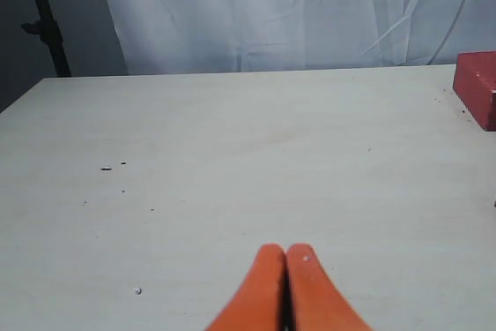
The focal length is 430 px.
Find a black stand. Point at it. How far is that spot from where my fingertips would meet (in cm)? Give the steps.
Where the fingertips would meet: pixel (286, 278), depth ~ 12.0 cm
Black stand: pixel (46, 27), depth ~ 67.6 cm
Forward = object depth - fingertip depth = 67.6 - 12.0 = 55.6 cm
Right of the fingertips ~ -36.3 cm
Down from the fingertips ~ -24.0 cm
Straight-line distance = sqrt(forward**2 + right**2 + down**2) = sqrt(55.6**2 + (-36.3)**2 + (-24.0)**2) = 70.6 cm
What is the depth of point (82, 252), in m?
0.365
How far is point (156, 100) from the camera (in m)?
0.607
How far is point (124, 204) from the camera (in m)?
0.415
